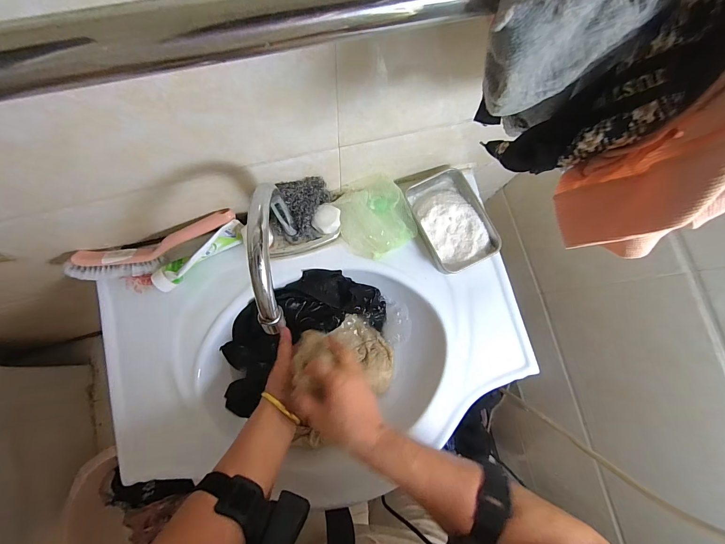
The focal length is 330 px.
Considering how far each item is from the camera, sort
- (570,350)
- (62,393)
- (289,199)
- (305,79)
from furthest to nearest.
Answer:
(62,393)
(570,350)
(289,199)
(305,79)

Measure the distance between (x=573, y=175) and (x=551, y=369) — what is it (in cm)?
68.5

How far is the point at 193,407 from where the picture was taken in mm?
461

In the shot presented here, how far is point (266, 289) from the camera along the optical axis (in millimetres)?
286

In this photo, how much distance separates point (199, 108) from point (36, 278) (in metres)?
0.95

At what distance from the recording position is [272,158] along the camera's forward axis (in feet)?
1.21

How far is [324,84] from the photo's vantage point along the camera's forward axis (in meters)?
0.28

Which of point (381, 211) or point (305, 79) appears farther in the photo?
point (381, 211)

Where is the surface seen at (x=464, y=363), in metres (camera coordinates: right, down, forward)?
(0.153, 0.138, 0.492)

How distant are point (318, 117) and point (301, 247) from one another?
0.701 feet

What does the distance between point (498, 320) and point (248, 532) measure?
410 mm

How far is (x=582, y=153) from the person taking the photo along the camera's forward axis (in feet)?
0.50

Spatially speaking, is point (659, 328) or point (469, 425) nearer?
point (659, 328)

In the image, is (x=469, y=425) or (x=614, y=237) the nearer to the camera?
(x=614, y=237)

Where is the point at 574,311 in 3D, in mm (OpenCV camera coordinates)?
(396, 73, 615)

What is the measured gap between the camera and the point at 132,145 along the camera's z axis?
289 millimetres

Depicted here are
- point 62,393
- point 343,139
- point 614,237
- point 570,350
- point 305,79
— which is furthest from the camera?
point 62,393

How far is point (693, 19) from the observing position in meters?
0.11

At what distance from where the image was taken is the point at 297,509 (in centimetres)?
34.3

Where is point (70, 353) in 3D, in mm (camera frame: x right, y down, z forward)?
(-879, 244, 987)

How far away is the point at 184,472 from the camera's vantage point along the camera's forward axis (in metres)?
0.44

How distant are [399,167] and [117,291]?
0.46 m

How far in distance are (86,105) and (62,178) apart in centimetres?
11.8
